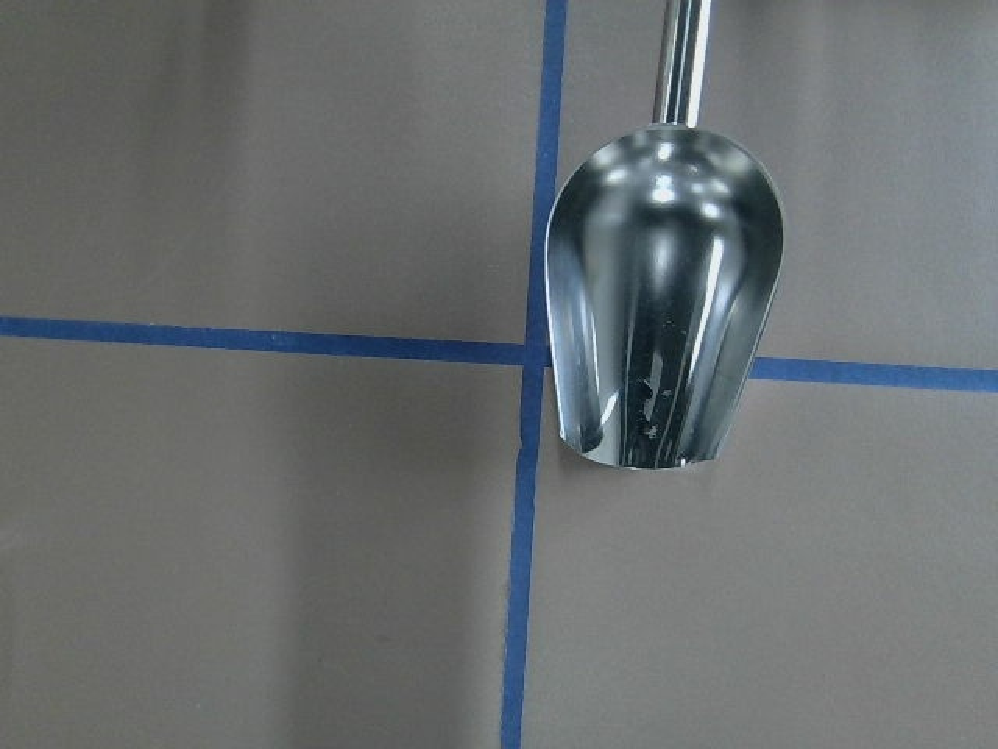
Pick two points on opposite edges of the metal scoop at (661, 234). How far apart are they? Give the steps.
Actual span: about 9.5 cm
Edges: (546, 234), (783, 234)
Span in pixels = 783 - 546 = 237 px
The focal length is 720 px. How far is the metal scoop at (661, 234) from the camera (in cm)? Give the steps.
Distance from the camera = focal length * actual span / span in pixels = 720 * 9.5 / 237 = 28.9 cm
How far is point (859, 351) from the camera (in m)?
0.33
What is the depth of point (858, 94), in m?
0.33
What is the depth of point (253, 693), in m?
0.35
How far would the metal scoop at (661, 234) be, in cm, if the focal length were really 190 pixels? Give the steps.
Distance from the camera = focal length * actual span / span in pixels = 190 * 9.5 / 237 = 7.6 cm
